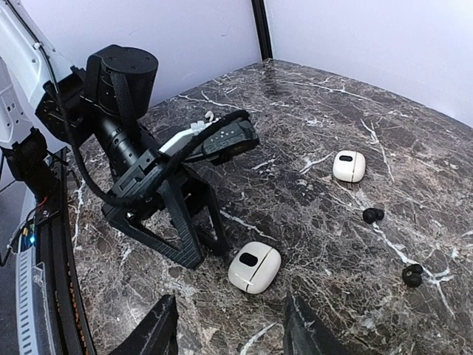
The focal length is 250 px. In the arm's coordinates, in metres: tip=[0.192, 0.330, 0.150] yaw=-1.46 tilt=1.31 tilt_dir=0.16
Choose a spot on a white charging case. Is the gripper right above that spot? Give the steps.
White charging case: at (253, 269)
Spot straight below the gripper: below the image
Gap right in the image ≈ 0.001 m
Gap up in the image ≈ 0.082 m
Image right, in the arm's axes = (cos(yaw), sin(yaw)) = (cos(-1.46), sin(-1.46)) = (0.111, -0.994)
Image up, in the arm's axes = (-sin(yaw), cos(yaw)) = (0.994, 0.111)
Move = gap right * image right + gap up * image up = 0.001 * (0.111, -0.994) + 0.082 * (0.994, 0.111) = (0.082, 0.008) m
Goal = tip + move = (0.192, 0.330) + (0.082, 0.008) = (0.274, 0.338) m
Length of the move = sqrt(0.082^2 + 0.008^2) = 0.082 m
Lined up (within 0.02 m)? 0.082 >= 0.02, so no
